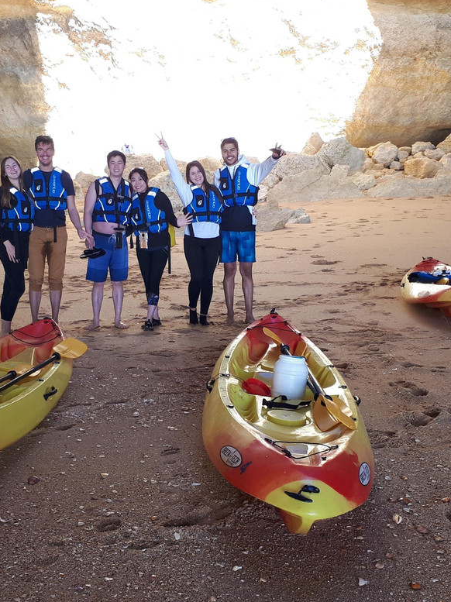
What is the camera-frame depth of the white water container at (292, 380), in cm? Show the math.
Edges: (289, 355), (289, 400)
True size across the line of sight ≈ 25.3 cm
Size in pixels = 400 − 355 = 45 px
Focal length ≈ 600 px
Distance from the camera = focal length × true size ÷ size in pixels = 600 × 25.3 ÷ 45 = 337.3 cm
